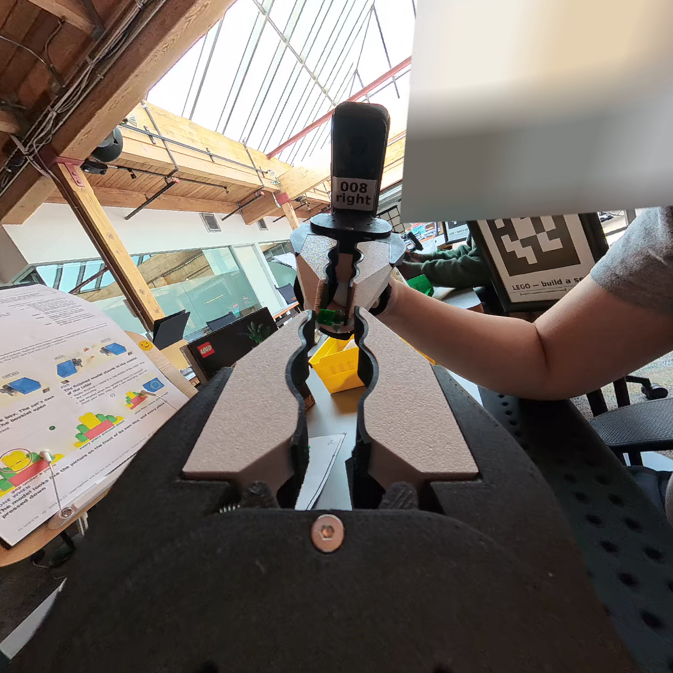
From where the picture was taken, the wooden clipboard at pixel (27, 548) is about 335 mm away.
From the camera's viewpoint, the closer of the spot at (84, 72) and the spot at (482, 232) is the spot at (482, 232).
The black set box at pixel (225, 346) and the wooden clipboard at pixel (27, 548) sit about 363 mm from each other.
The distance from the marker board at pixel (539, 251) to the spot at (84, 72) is 3384 mm.
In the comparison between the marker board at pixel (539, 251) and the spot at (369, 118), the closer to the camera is the spot at (369, 118).
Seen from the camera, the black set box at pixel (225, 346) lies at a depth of 576 mm.
